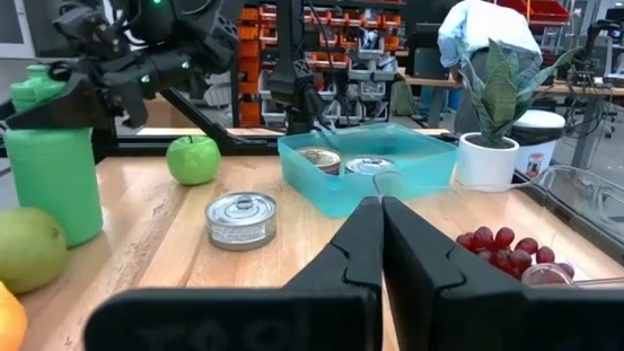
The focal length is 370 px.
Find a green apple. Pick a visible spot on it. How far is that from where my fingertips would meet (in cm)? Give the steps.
Where the fingertips would meet: pixel (377, 211), depth: about 10.9 cm
Green apple: pixel (194, 154), depth: about 55.1 cm
Ahead = object depth - fingertip depth = 55.1 - 10.9 = 44.2 cm
Right of the fingertips: about -23.4 cm
Down from the fingertips: about -1.1 cm
Straight-line distance = sqrt(ahead^2 + right^2 + down^2) = sqrt(44.2^2 + (-23.4)^2 + (-1.1)^2) = 50.0 cm
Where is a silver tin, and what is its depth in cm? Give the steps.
Pixel: (242, 211)
Opposite edges: (207, 221), (275, 221)
Size in the image = 275 - 207 = 68 px
Actual size: about 7.9 cm
Distance from the camera = focal length * actual size / size in the image = 370 * 7.9 / 68 = 43.0 cm
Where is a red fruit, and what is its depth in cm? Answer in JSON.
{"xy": [504, 234], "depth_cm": 36.9}
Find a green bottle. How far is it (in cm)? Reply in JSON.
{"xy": [49, 154], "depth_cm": 38.3}
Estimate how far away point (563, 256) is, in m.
0.434
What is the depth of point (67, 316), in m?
0.318
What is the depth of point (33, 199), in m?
0.387
